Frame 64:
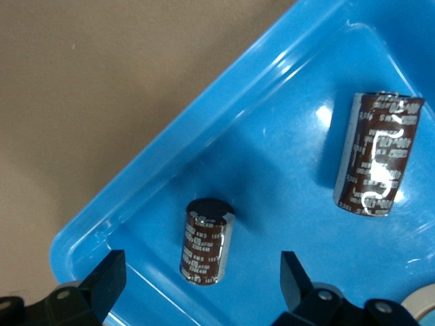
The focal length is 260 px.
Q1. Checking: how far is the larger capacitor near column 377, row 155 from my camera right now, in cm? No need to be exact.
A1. 13 centimetres

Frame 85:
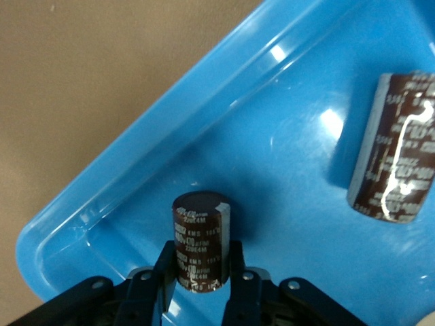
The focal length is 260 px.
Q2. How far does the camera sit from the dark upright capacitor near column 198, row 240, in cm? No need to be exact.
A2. 13 centimetres

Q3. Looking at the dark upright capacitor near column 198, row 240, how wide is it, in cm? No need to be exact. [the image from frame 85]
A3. 3 centimetres

